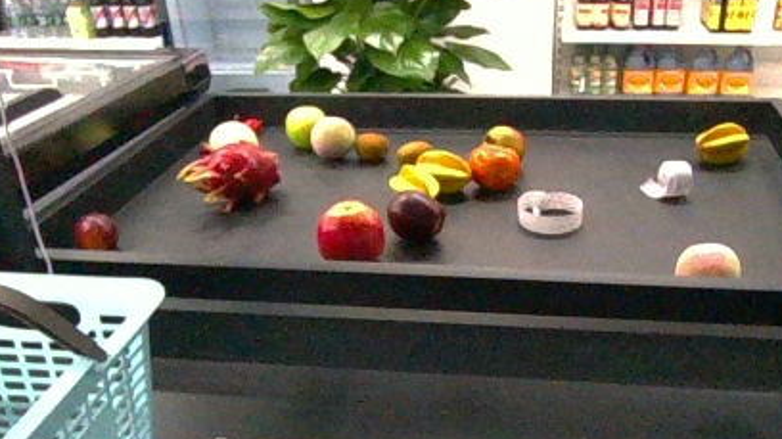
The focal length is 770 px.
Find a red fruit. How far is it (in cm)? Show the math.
Position in the image: (234, 173)
Endpoints: (196, 189), (276, 162)
Size in pixels = sqrt((276 - 196)^2 + (189 - 162)^2) = 84 px
Real size ≈ 12.9 cm
Depth = focal length * real size / size in pixels = 770 * 12.9 / 84 = 118.2 cm
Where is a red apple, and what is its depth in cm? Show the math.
Position in the image: (349, 225)
Endpoints: (317, 230), (384, 230)
Size in pixels = 384 - 317 = 67 px
Real size ≈ 8.8 cm
Depth = focal length * real size / size in pixels = 770 * 8.8 / 67 = 101.1 cm
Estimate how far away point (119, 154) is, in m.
1.230
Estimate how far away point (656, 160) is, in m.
1.322
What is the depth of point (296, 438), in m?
0.744
